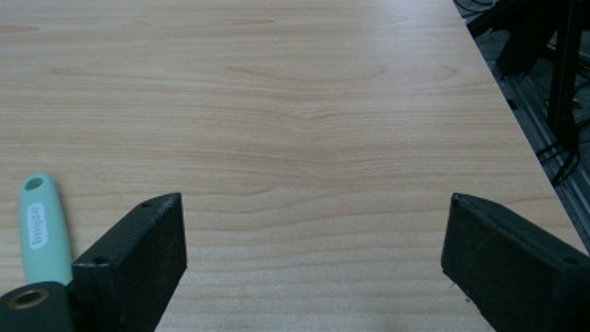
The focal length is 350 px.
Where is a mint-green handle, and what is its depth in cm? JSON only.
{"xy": [45, 241], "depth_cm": 13.8}
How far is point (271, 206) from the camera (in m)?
0.15
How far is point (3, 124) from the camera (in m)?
0.19
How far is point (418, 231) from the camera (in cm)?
14.3
